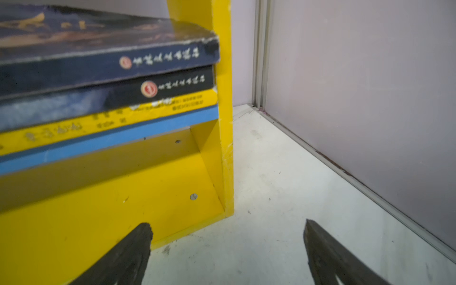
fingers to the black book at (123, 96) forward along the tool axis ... 2.5 centimeters
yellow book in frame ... yes
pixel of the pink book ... no pink book in view
